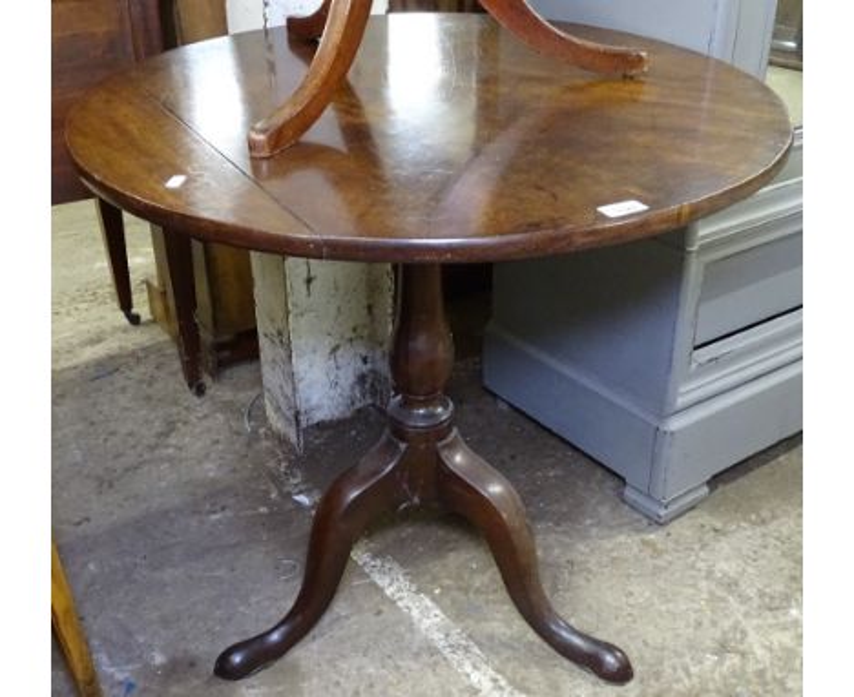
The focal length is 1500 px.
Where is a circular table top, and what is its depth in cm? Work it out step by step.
Location: (427, 146)
Opposite edges: (72, 146), (789, 141)
Size in pixels = √((789 − 72)² + (146 − 141)²) = 717 px
Actual size ≈ 78.5 cm
Distance from the camera = focal length × actual size / size in pixels = 1500 × 78.5 / 717 = 164.2 cm
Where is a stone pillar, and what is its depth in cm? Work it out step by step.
Location: (320, 338)
Opposite edges: (300, 447), (325, 261)
Size in pixels = √((325 − 300)² + (447 − 261)²) = 188 px
Actual size ≈ 29.0 cm
Distance from the camera = focal length × actual size / size in pixels = 1500 × 29.0 / 188 = 231.4 cm
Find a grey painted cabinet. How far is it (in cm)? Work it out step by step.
Location: (663, 345)
Opposite edges: (520, 407), (798, 283)
Size in pixels = √((798 − 520)² + (407 − 283)²) = 304 px
Actual size ≈ 44.2 cm
Distance from the camera = focal length × actual size / size in pixels = 1500 × 44.2 / 304 = 218.1 cm
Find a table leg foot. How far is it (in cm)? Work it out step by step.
Location: (325, 555)
Opposite edges: (238, 679), (400, 442)
Size in pixels = √((400 − 238)² + (679 − 442)²) = 287 px
Actual size ≈ 36.9 cm
Distance from the camera = focal length × actual size / size in pixels = 1500 × 36.9 / 287 = 192.9 cm
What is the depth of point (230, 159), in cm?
162.3
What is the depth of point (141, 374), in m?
2.603
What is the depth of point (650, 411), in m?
2.162
